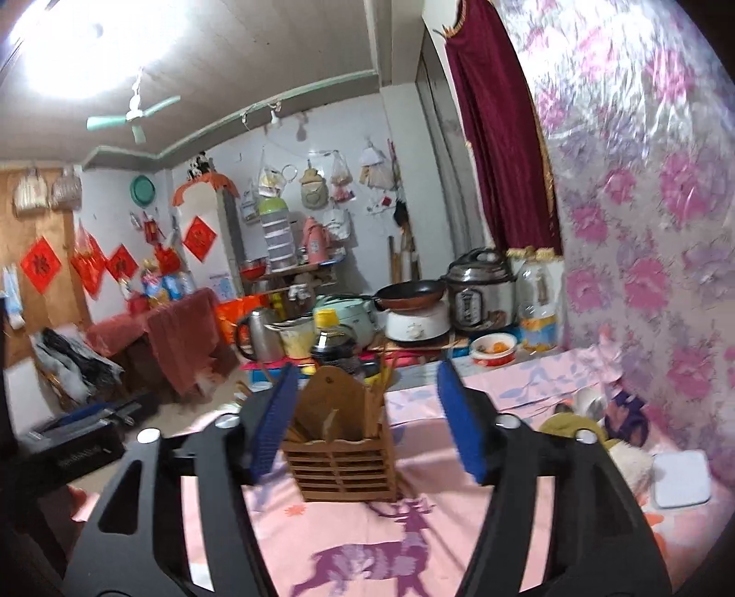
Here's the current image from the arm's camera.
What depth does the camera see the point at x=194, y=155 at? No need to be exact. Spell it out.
two hundred forty centimetres
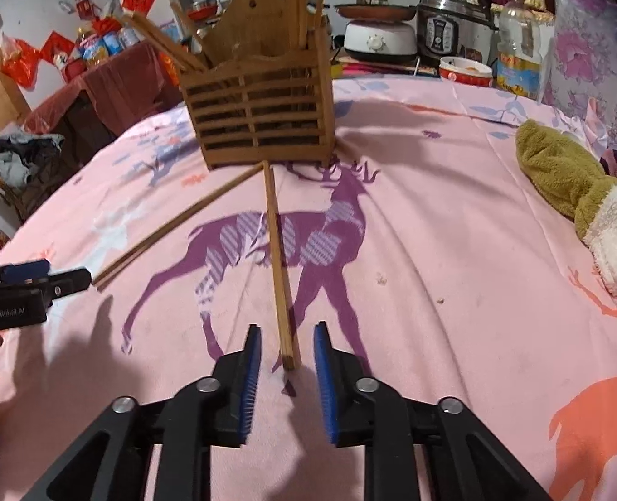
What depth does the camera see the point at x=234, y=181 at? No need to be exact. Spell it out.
twenty-six centimetres
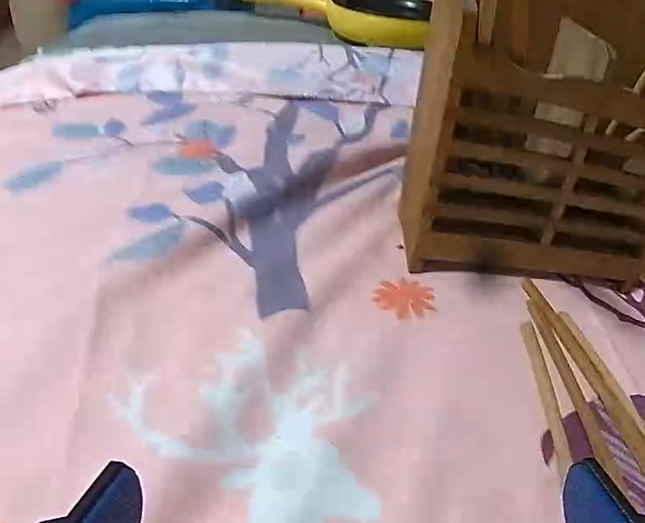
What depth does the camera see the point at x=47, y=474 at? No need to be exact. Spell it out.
sixteen centimetres
